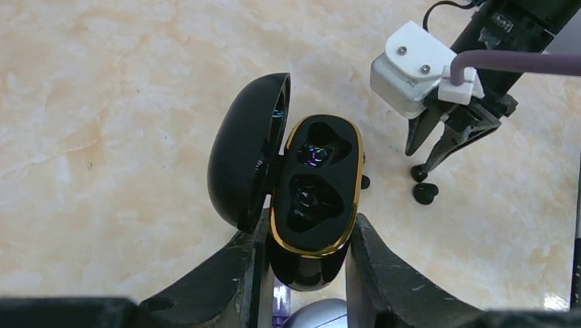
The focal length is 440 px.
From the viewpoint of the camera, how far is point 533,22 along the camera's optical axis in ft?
0.983

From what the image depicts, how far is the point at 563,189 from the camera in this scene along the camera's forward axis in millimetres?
504

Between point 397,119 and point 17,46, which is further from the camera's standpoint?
point 397,119

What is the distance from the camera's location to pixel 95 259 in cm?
31.5

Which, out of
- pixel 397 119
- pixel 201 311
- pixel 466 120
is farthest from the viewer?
pixel 397 119

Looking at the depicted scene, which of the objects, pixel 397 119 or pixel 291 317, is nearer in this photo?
pixel 291 317

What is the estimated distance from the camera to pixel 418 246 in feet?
1.317

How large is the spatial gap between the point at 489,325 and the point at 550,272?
0.480 meters

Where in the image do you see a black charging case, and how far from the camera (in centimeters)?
[315, 197], 11.9 centimeters

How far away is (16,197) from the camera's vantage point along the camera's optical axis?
1.059ft

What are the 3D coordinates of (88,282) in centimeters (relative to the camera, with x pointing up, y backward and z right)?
(-8.2, -30.6, -13.9)

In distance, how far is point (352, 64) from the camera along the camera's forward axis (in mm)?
510

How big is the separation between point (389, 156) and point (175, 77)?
0.743 ft

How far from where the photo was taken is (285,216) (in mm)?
112

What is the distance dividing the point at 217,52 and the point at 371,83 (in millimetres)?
218

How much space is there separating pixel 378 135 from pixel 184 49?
8.61 inches

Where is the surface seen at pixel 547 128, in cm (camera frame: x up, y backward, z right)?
(4.7, -55.8, 33.6)

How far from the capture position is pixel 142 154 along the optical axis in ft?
1.216
